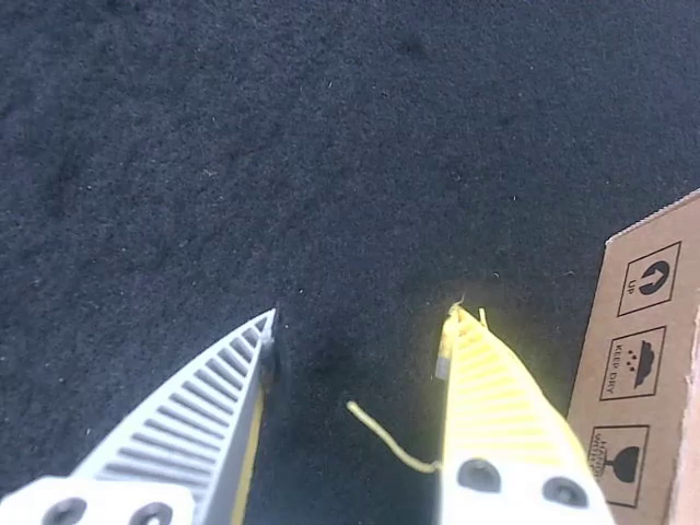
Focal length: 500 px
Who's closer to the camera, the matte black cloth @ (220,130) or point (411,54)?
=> The matte black cloth @ (220,130) is closer.
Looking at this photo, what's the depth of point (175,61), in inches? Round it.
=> Roughly 8 inches.
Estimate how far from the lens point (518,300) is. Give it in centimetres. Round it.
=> That's 18 centimetres.
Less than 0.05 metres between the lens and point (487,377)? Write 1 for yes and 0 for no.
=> 0
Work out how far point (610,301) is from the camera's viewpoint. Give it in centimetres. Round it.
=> That's 18 centimetres.
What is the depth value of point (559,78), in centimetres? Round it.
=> I'd estimate 23 centimetres.
